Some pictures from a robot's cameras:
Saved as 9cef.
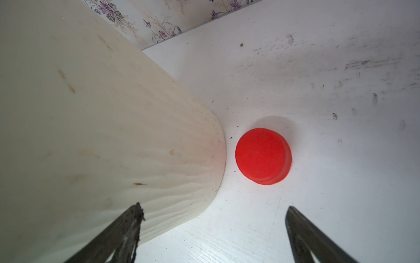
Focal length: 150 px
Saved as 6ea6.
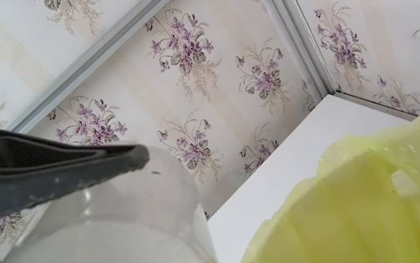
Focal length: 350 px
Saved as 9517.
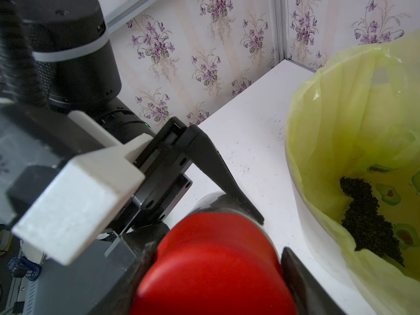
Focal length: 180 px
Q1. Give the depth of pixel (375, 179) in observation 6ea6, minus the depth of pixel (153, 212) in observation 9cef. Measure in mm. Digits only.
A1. 115

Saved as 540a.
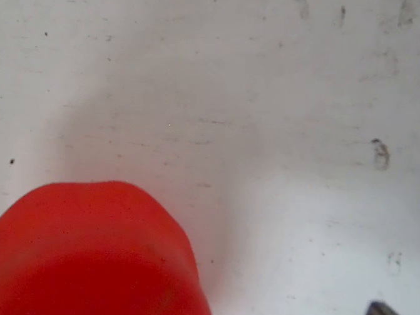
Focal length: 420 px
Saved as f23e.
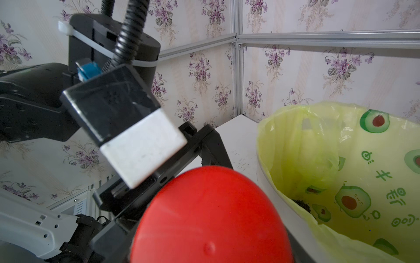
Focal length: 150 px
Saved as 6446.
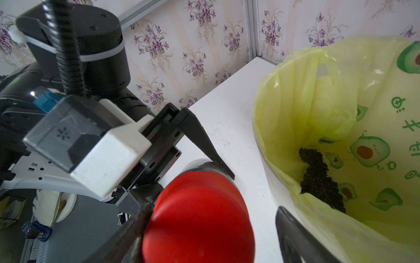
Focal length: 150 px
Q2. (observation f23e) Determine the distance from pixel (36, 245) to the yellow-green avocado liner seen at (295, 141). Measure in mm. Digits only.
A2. 554

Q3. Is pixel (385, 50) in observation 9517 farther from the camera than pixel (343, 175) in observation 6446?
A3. no

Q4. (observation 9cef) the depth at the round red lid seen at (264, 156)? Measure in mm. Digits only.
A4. 183

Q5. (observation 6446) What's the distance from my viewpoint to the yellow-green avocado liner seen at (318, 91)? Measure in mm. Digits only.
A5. 283

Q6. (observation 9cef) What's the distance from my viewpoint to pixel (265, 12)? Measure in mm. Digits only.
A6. 268

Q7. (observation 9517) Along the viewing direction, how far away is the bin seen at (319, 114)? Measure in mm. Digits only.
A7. 229

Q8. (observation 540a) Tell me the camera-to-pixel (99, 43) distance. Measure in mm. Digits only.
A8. 143

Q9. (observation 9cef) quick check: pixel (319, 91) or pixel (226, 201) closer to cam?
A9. pixel (319, 91)

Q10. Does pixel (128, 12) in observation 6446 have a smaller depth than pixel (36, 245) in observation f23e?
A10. no

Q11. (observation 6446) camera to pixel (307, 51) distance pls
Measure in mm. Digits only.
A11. 250

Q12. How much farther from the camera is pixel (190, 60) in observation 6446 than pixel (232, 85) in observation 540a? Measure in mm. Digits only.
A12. 530

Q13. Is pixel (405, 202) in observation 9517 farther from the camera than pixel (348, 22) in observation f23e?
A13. no

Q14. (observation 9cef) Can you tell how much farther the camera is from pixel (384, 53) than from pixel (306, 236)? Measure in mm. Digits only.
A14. 97

